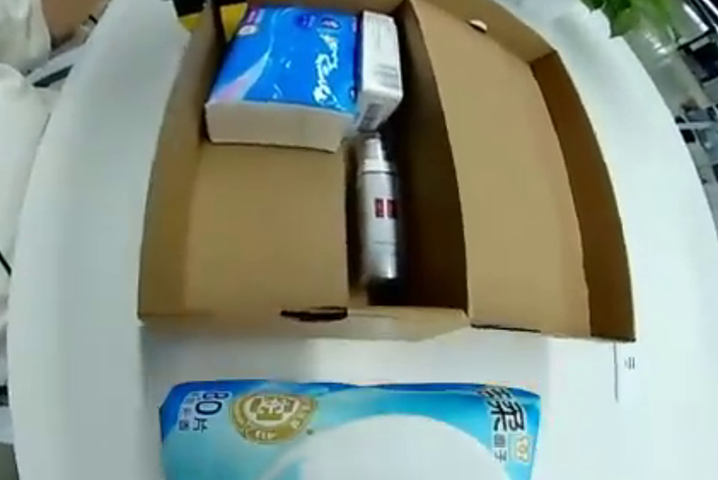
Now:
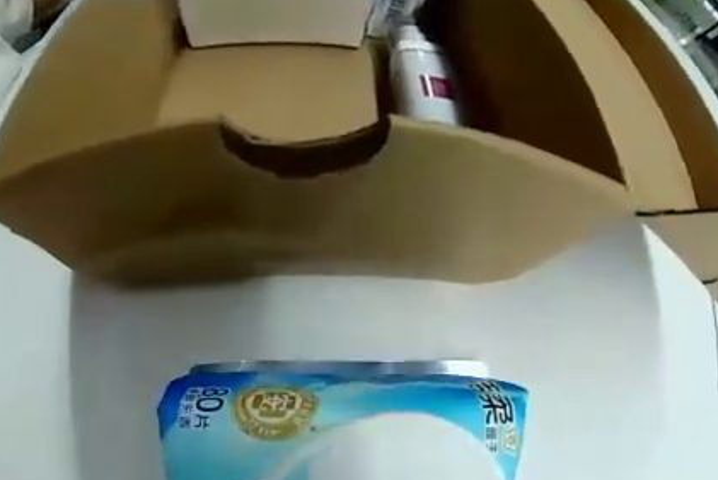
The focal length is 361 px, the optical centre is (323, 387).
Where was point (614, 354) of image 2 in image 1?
[504, 377]
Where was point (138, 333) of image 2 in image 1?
[192, 371]
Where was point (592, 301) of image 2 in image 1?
[488, 342]
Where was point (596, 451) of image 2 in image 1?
hidden
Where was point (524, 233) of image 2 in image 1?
[416, 331]
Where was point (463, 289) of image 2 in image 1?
[392, 342]
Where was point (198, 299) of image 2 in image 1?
[231, 351]
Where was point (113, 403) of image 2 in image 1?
hidden
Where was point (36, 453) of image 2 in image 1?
[110, 450]
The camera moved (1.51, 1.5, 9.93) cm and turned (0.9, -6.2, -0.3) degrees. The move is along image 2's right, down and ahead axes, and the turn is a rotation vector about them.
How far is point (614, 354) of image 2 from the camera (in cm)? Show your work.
Same point in image 1: (504, 377)
Lens distortion: too large to triangulate
Depth ≈ 14.8 cm
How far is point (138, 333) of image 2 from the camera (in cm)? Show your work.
Same point in image 1: (192, 371)
Lens distortion: too large to triangulate
Depth ≈ 13.4 cm
